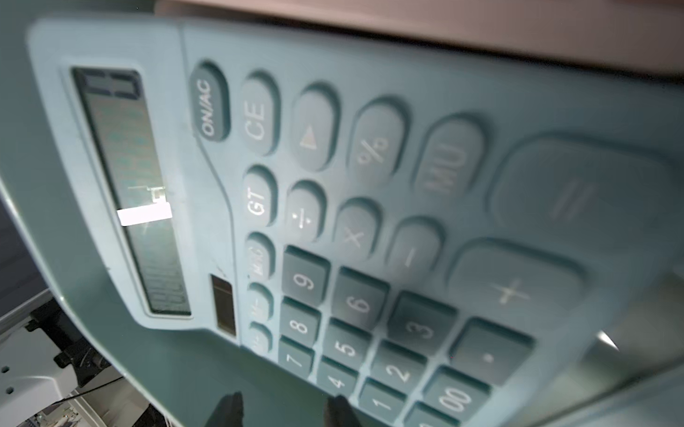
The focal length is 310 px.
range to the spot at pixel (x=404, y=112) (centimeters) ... 7
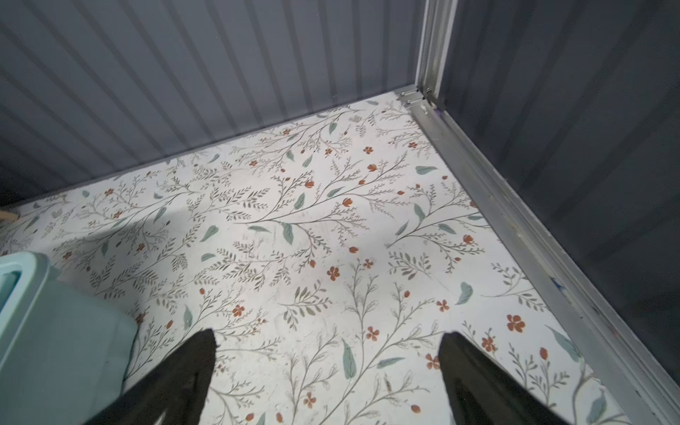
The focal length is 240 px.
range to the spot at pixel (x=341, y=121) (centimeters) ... 49
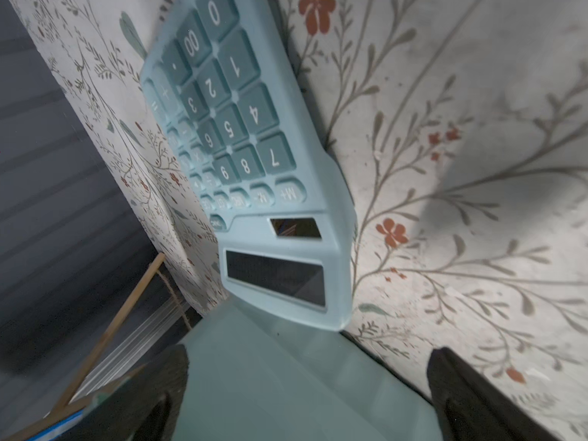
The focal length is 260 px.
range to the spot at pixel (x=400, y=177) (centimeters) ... 10
